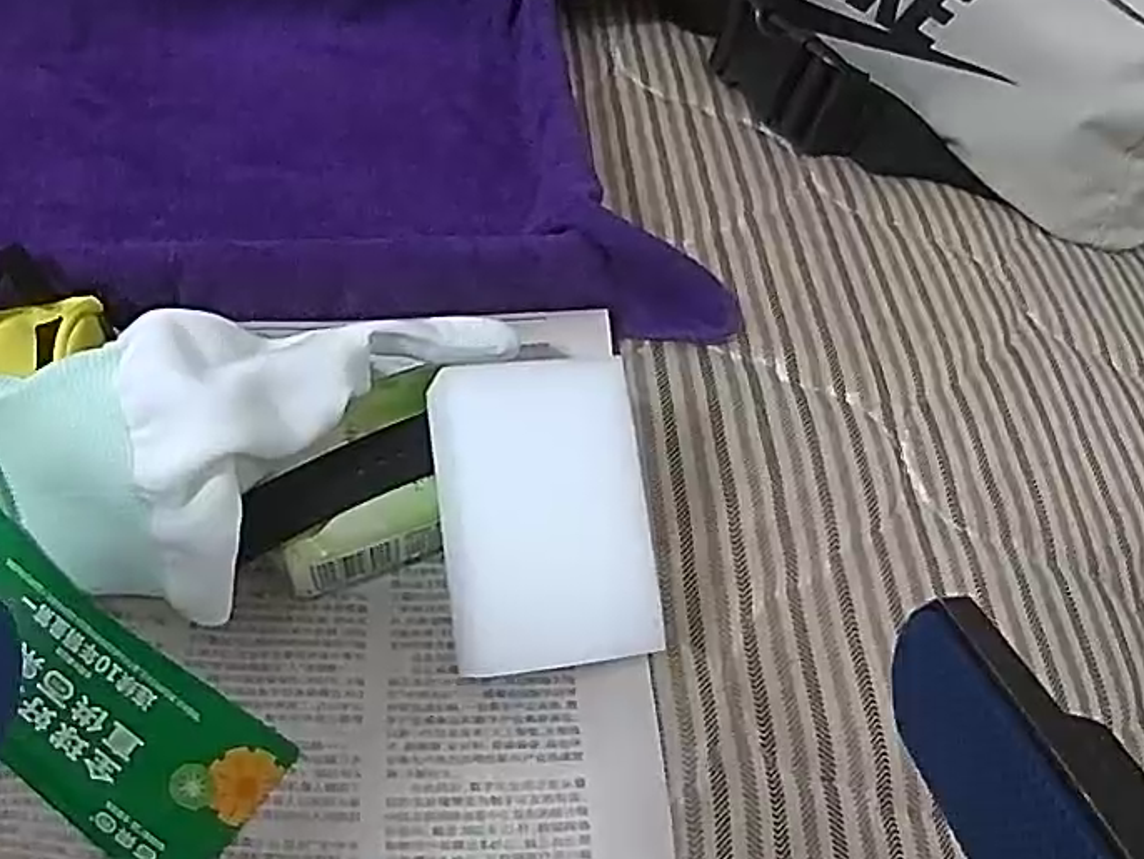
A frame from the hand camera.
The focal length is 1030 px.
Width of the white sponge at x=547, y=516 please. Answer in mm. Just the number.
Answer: 53
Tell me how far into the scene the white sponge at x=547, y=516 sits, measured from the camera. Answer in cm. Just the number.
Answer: 25.8
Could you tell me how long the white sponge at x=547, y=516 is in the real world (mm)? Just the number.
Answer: 81
